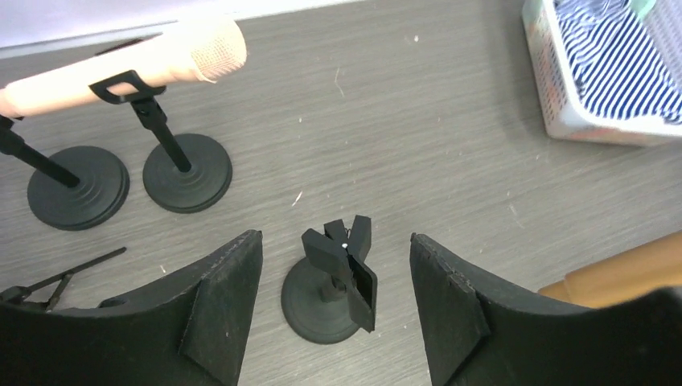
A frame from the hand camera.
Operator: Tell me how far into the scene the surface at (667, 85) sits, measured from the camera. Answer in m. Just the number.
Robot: 0.543
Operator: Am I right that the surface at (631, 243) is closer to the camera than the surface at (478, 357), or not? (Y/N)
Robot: N
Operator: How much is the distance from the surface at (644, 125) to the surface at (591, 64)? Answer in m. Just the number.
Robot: 0.138
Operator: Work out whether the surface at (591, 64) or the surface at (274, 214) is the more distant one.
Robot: surface at (591, 64)
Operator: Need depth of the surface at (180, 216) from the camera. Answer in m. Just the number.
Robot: 0.445
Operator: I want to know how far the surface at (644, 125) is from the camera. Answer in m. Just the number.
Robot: 0.458
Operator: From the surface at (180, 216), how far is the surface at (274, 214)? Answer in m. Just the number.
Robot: 0.120
